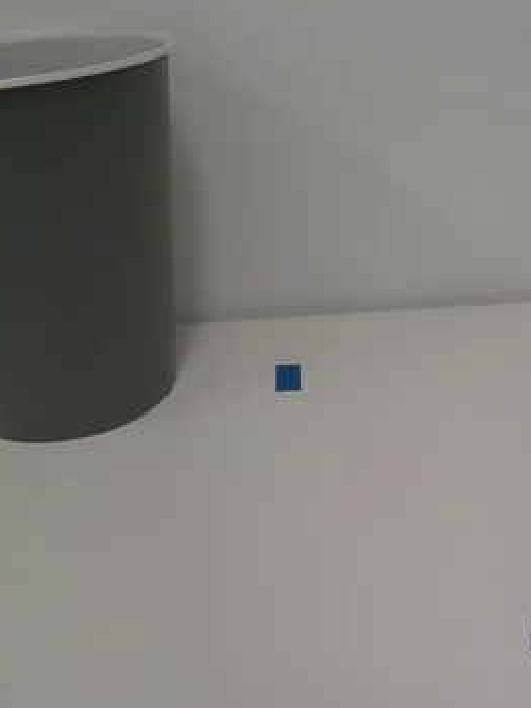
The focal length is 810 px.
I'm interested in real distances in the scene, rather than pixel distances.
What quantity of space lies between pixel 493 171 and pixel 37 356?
1.218 feet

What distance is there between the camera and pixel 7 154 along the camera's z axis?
16.39 inches

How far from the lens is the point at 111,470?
492 mm

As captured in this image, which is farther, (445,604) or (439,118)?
(439,118)

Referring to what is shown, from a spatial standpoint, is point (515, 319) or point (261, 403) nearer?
point (261, 403)

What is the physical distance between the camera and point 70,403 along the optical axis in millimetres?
513

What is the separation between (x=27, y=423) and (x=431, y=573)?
272 mm

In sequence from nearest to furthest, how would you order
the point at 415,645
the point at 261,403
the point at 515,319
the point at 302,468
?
1. the point at 415,645
2. the point at 302,468
3. the point at 261,403
4. the point at 515,319

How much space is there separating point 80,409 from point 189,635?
19.3cm

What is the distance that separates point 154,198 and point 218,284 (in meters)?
0.179

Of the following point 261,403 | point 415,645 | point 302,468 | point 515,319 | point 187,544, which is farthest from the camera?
point 515,319

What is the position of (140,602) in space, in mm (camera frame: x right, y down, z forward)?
(-62, 124, 394)

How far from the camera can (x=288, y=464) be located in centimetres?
49.1

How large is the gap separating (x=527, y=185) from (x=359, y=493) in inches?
12.25

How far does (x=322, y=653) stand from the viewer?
0.361 m

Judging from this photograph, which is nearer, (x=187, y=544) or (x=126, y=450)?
(x=187, y=544)

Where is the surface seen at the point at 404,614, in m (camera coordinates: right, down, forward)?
(0.066, 0.124, 0.379)

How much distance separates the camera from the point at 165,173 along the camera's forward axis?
1.663 ft

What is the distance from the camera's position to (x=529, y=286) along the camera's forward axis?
0.677 metres

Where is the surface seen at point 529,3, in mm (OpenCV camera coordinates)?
(183, -243, 576)

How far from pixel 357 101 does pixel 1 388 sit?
32.8 cm

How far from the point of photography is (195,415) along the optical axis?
1.794 ft

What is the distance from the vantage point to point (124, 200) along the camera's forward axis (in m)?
0.468
